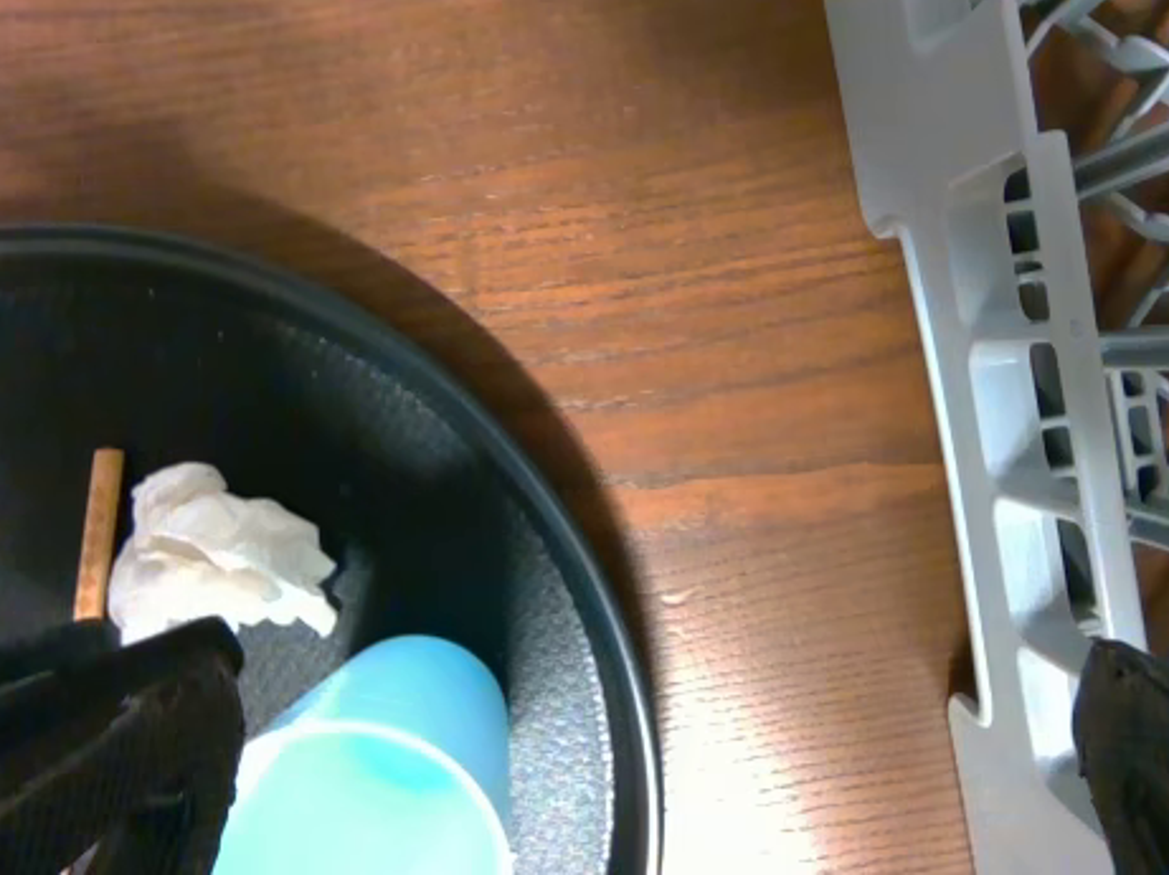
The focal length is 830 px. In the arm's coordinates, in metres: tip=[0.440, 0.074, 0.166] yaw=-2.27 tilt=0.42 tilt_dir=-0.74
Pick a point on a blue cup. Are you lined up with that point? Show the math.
Blue cup: at (396, 731)
Going straight down, the gripper lands at: (650, 514)
Error right in the image ≈ -0.056 m
Error up in the image ≈ -0.037 m
Image right, in the arm's axes = (cos(yaw), sin(yaw)) = (cos(-2.27), sin(-2.27)) = (-0.644, -0.765)
Image up, in the arm's axes = (-sin(yaw), cos(yaw)) = (0.765, -0.644)
Move = error right × image right + error up × image up = -0.056 × (-0.644, -0.765) + (-0.037) × (0.765, -0.644) = (0.008, 0.067) m
New position = tip + move = (0.440, 0.074) + (0.008, 0.067) = (0.448, 0.141) m
Distance to move = √(0.008² + 0.067²) = 0.067 m
Lined up (within 0.02 m)? 0.067 ≥ 0.02, so no
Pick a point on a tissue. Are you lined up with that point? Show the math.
Tissue: at (221, 556)
Going straight down, the gripper lands at: (650, 514)
Error right in the image ≈ -0.124 m
Error up in the image ≈ -0.008 m
Image right, in the arm's axes = (cos(yaw), sin(yaw)) = (cos(-2.27), sin(-2.27)) = (-0.644, -0.765)
Image up, in the arm's axes = (-sin(yaw), cos(yaw)) = (0.765, -0.644)
Move = error right × image right + error up × image up = -0.124 × (-0.644, -0.765) + (-0.008) × (0.765, -0.644) = (0.074, 0.100) m
New position = tip + move = (0.440, 0.074) + (0.074, 0.100) = (0.514, 0.174) m
Distance to move = √(0.074² + 0.100²) = 0.124 m
Lined up (within 0.02 m)? 0.124 ≥ 0.02, so no
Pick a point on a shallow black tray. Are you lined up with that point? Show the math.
Shallow black tray: at (59, 341)
Going straight down, the gripper lands at: (650, 514)
Error right in the image ≈ -0.188 m
Error up in the image ≈ 0.056 m
Image right, in the arm's axes = (cos(yaw), sin(yaw)) = (cos(-2.27), sin(-2.27)) = (-0.644, -0.765)
Image up, in the arm's axes = (-sin(yaw), cos(yaw)) = (0.765, -0.644)
Move = error right × image right + error up × image up = -0.188 × (-0.644, -0.765) + 0.056 × (0.765, -0.644) = (0.164, 0.108) m
New position = tip + move = (0.440, 0.074) + (0.164, 0.108) = (0.604, 0.182) m
Distance to move = √(0.164² + 0.108²) = 0.196 m
Lined up (within 0.02 m)? 0.196 ≥ 0.02, so no
